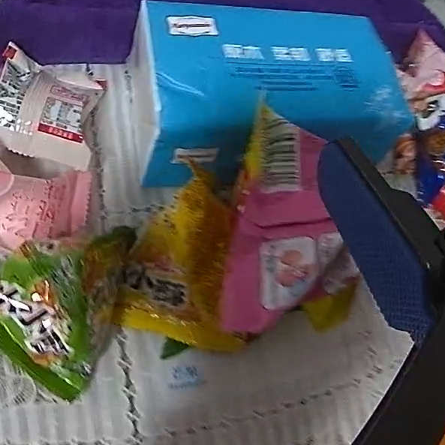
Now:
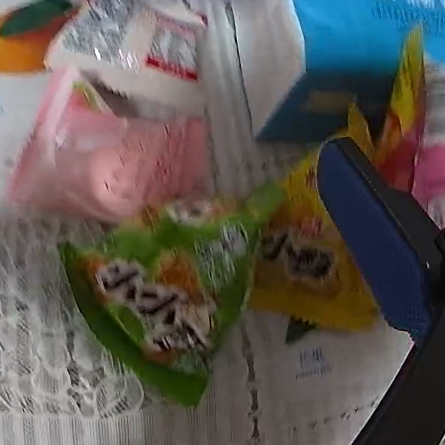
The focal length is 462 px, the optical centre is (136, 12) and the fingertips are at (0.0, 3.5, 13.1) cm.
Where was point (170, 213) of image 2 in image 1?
[37, 247]
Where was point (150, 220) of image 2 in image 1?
[28, 253]
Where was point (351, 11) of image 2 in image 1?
[212, 76]
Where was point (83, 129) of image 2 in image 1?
out of view
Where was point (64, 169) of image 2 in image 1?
out of view
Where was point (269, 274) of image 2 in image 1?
[136, 300]
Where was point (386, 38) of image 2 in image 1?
[243, 98]
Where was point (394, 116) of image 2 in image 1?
[245, 168]
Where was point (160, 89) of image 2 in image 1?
[52, 149]
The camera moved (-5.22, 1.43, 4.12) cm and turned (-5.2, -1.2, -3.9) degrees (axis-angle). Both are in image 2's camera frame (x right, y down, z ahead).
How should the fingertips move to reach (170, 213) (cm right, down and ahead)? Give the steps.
In image 1: (37, 247)
Lens distortion: too large to triangulate
Estimated depth ≈ 13.1 cm
Right of the camera ≈ 1.0 cm
Down from the camera ≈ 6.1 cm
From the fingertips = (right, down, depth) − fingertips = (1.0, 6.1, 13.1) − (0.0, 3.5, 13.1) = (1.0, 2.6, 0.0) cm
If I closed now, would that point be between the fingertips? no
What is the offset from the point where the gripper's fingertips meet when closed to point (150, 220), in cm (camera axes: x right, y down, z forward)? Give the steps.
In image 1: (28, 253)
Lens distortion: too large to triangulate
Estimated depth ≈ 13.6 cm
Right of the camera ≈ 0.5 cm
Down from the camera ≈ 6.6 cm
From the fingertips = (right, down, depth) − fingertips = (0.5, 6.6, 13.6) − (0.0, 3.5, 13.1) = (0.5, 3.1, 0.5) cm
If I closed now, would that point be between the fingertips? no
